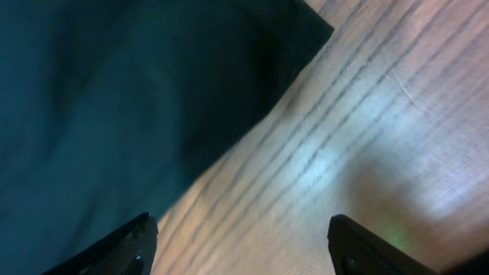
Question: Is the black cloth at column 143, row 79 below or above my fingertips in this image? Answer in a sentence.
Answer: In the image, the black cloth at column 143, row 79 is above the fingertips.

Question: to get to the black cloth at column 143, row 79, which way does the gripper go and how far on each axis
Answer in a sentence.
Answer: The move that takes the tool tip to the black cloth at column 143, row 79, in its own frame, is 5.2cm left, 4.4cm up and 5.8cm forward.

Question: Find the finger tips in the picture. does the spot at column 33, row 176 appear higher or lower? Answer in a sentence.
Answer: In the picture, the spot at column 33, row 176 appears higher than the finger tips.

